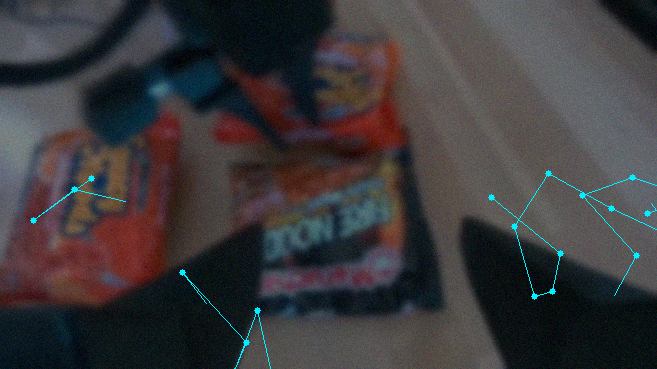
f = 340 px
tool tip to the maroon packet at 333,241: 95 millimetres
